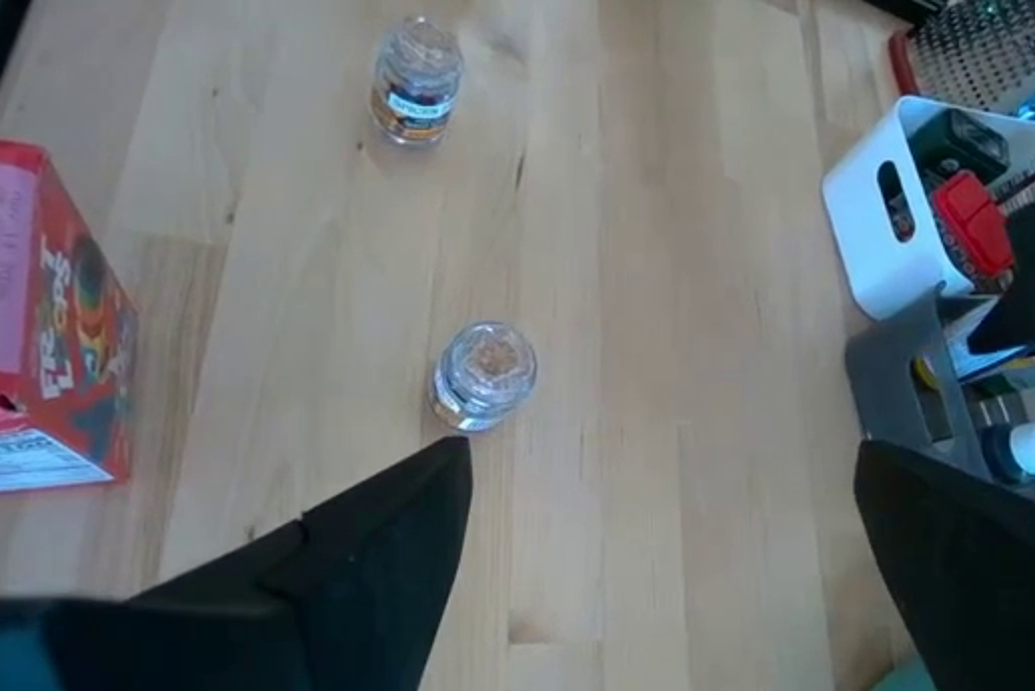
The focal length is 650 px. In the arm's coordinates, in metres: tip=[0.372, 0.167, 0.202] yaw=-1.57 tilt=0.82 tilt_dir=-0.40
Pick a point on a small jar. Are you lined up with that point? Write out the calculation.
Small jar: at (489, 375)
Going straight down, the gripper lands at: (445, 560)
Offset right in the picture ≈ 0.001 m
Offset up in the picture ≈ 0.070 m
Picture right, in the arm's axes = (cos(yaw), sin(yaw)) = (cos(-1.57), sin(-1.57)) = (0.001, -1.000)
Picture up, in the arm's axes = (-sin(yaw), cos(yaw)) = (1.000, 0.001)
Move = offset right × picture right + offset up × picture up = 0.001 × (0.001, -1.000) + 0.070 × (1.000, 0.001) = (0.070, -0.001) m
Target = tip + move = (0.372, 0.167) + (0.070, -0.001) = (0.442, 0.166) m
Distance to move = √(0.070² + (-0.001)²) = 0.070 m
Lined up (within 0.02 m)? 0.070 ≥ 0.02, so no
